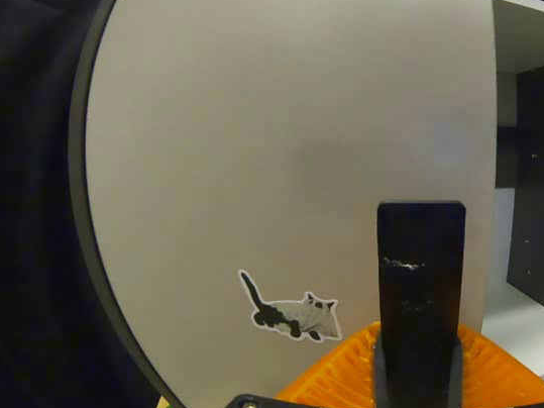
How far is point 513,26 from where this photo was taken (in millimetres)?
201

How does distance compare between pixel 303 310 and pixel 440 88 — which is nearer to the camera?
pixel 440 88

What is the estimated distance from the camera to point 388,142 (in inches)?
6.27

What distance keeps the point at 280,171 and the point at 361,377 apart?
0.398 ft

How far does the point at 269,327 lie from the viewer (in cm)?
20.0

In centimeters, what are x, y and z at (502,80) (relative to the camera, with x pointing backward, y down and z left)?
(-37.1, -22.5, -33.9)

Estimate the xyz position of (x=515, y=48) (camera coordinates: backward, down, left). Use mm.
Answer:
(-257, -214, -265)

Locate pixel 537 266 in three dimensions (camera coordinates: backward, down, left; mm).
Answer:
(-347, 117, -374)

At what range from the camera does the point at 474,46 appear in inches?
5.29

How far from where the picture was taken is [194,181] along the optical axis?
0.614 feet

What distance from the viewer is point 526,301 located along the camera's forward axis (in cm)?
36.3

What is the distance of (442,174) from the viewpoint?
155 millimetres

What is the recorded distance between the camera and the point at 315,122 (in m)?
0.167

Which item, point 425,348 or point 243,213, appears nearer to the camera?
point 425,348

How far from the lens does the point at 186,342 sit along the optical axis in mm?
219

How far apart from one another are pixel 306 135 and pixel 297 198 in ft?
0.126

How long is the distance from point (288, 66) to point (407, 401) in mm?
206

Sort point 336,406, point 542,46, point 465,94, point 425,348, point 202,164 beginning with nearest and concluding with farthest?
point 336,406, point 425,348, point 465,94, point 202,164, point 542,46

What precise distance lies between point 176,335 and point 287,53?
223mm

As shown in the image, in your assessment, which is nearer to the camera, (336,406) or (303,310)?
(336,406)

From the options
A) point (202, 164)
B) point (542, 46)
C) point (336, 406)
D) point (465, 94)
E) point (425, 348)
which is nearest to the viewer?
point (336, 406)

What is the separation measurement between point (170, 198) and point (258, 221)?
0.191ft

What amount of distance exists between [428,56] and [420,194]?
0.089 meters
